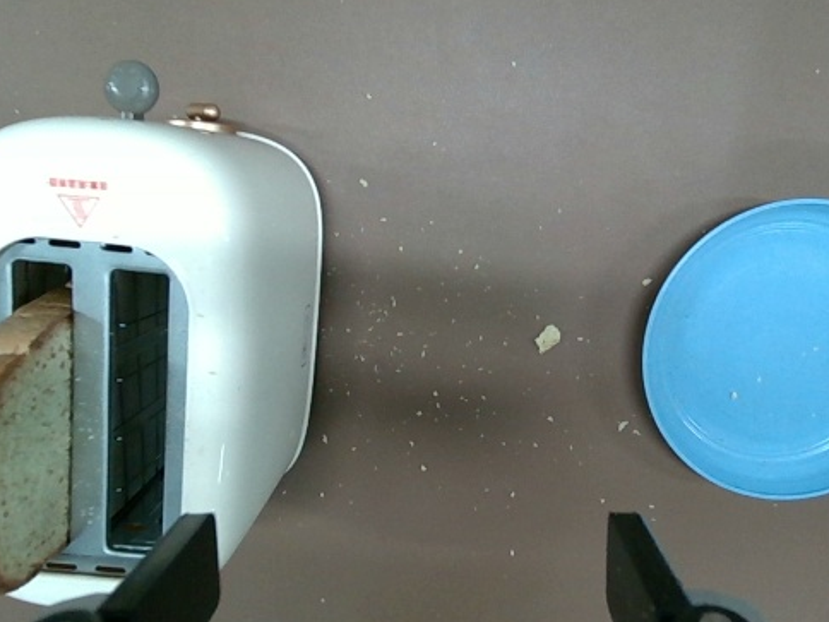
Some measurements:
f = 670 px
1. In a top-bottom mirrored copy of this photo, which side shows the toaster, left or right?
Left.
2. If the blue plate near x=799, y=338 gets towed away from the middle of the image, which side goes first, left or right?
Right.
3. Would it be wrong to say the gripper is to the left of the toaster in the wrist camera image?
Yes.
